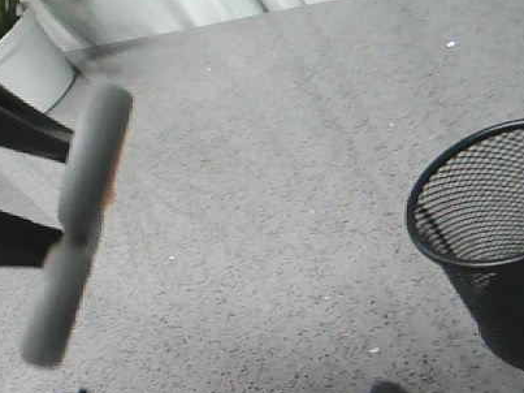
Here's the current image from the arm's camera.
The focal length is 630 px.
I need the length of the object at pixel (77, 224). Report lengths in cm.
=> 7 cm
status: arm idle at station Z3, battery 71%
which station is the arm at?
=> the arm is at station Z3.
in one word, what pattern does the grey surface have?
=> speckled
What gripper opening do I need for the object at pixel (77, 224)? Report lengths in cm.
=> 1 cm
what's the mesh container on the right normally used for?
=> holding pens and pencils
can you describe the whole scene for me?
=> a black mesh cup stands at the right on a grey speckled surface. black gripper parts with grey pads reach in from the left, with a white rounded object in the top left corner and pale hanging fabric along the back.
